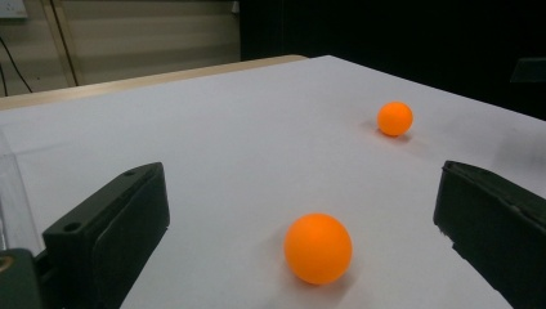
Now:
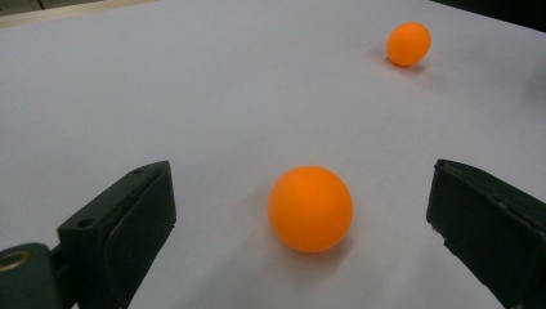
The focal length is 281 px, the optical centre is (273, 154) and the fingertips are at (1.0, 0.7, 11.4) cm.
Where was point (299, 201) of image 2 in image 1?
[310, 239]
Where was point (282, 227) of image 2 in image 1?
[296, 261]
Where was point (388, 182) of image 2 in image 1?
[383, 230]
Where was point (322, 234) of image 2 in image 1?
[328, 266]
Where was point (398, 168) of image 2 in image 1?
[392, 218]
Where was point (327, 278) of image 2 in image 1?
[333, 308]
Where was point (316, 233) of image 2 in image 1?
[323, 265]
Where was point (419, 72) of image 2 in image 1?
[406, 141]
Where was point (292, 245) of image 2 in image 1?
[304, 277]
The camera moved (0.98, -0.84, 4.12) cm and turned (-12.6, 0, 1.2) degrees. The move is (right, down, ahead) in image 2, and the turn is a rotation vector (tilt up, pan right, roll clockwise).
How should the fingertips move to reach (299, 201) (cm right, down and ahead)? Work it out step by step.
In image 1: (310, 239)
Lens distortion: small
Corrected for the turn = (310, 239) rotated by (12.6, 0, -1.2) degrees = (310, 174)
Disparity in y = 174 - 201 = -27 px
Pixels from centre = 174 - 154 = 20 px
Depth = (focal length · move down - pixels from centre · move ahead) / disparity = (281 · (-0.84) - 20 · 4.12) / (-27) = (-236.04 - 82.4) / (-27) = -318.44 / (-27) = 11.8 cm
Right of the camera = (x - centre x) · depth / focal length = (299 - 273) · 11.8 / 281 = 1.1 cm
Down from the camera = (y - centre y) · depth / focal length = (201 - 154) · 11.8 / 281 = 2.0 cm
From the fingertips = (right, down, depth) - fingertips = (1.1, 2.0, 11.8) - (1.0, 0.7, 11.4) = (0.1, 1.3, 0.4) cm
Between the fingers? maybe
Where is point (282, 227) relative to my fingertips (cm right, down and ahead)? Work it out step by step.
In image 1: (296, 261)
Lens distortion: small
Corrected for the turn = (296, 261) rotated by (12.6, 0, -1.2) degrees = (296, 194)
Disparity in y = 194 - 227 = -33 px
Pixels from centre = 194 - 154 = 40 px
Depth = (focal length · move down - pixels from centre · move ahead) / disparity = (281 · (-0.84) - 40 · 4.12) / (-33) = (-236.04 - 164.8) / (-33) = -400.84 / (-33) = 12.1 cm
Right of the camera = (x - centre x) · depth / focal length = (282 - 273) · 12.1 / 281 = 0.4 cm
Down from the camera = (y - centre y) · depth / focal length = (227 - 154) · 12.1 / 281 = 3.1 cm
From the fingertips = (right, down, depth) - fingertips = (0.4, 3.1, 12.1) - (1.0, 0.7, 11.4) = (-0.6, 2.4, 0.7) cm
Between the fingers? no
